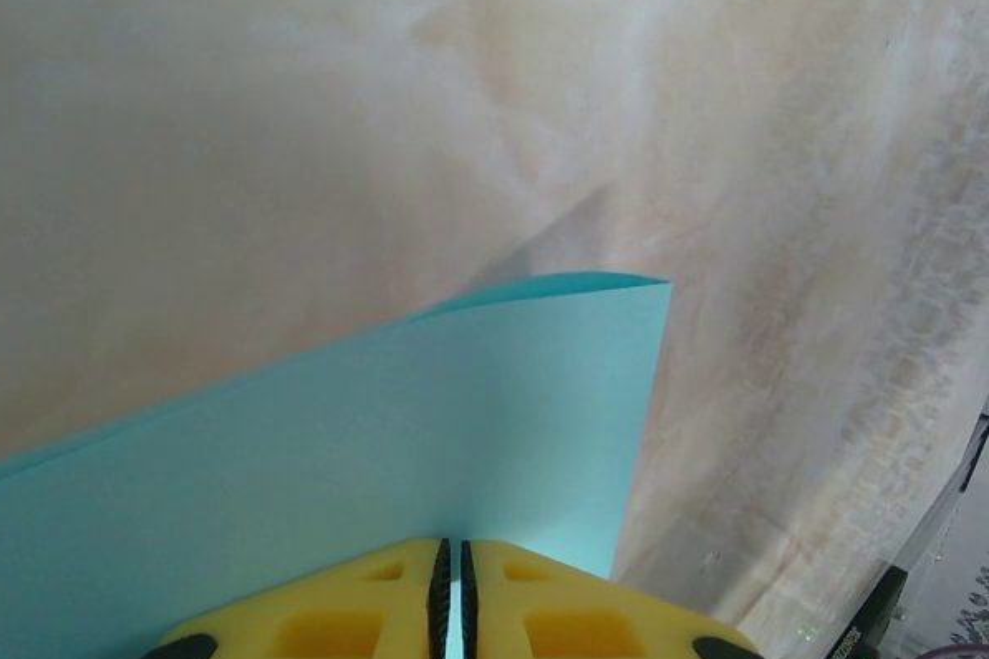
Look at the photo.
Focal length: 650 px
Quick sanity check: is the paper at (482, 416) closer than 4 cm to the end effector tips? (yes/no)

yes

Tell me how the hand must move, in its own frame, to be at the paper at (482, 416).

0.4 cm to the right, 2.2 cm up, 0.7 cm forward

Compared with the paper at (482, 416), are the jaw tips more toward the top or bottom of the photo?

bottom

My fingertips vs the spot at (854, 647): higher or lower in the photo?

higher

